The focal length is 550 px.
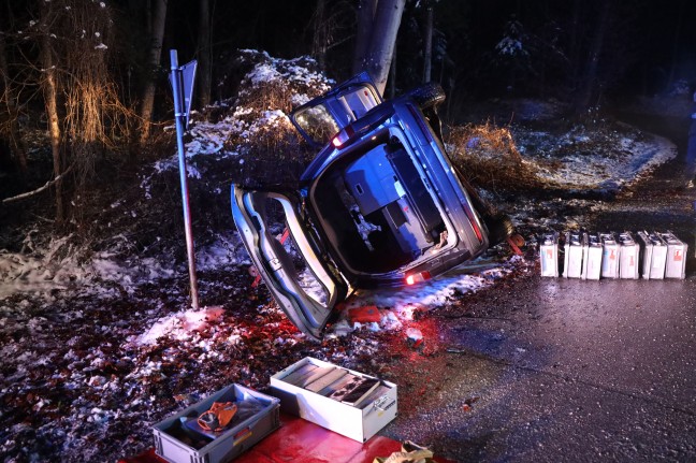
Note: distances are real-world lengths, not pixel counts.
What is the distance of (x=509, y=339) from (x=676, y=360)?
4.78 feet

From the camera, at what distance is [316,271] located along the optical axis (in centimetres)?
586

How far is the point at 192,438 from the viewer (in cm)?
377

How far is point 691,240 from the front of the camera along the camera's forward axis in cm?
857

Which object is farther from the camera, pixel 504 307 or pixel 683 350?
pixel 504 307

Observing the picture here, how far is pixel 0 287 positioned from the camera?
702cm

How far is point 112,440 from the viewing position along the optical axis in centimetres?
401

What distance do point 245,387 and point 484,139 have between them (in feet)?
35.2

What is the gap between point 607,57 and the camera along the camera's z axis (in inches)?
1175

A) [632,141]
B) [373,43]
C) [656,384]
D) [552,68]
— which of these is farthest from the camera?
[552,68]

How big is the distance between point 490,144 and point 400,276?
8.34 m

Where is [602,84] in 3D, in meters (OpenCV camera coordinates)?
(14.02, -8.12, 30.17)

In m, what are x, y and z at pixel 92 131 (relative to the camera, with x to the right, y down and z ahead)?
(-3.60, -1.41, 7.71)

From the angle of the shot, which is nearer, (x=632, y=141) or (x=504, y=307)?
(x=504, y=307)

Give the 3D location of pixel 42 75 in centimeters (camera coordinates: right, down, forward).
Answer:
(-416, -212, 743)

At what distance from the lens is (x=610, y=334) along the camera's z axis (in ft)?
18.1

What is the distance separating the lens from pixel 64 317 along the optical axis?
6.27 m

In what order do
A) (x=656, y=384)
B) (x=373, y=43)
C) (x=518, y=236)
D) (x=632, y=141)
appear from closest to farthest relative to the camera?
(x=656, y=384)
(x=518, y=236)
(x=373, y=43)
(x=632, y=141)

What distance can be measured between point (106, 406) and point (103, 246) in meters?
4.40

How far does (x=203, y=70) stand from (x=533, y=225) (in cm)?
1452

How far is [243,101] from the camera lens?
1004cm

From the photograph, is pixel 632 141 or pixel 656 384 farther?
pixel 632 141

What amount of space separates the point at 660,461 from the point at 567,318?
2490 millimetres
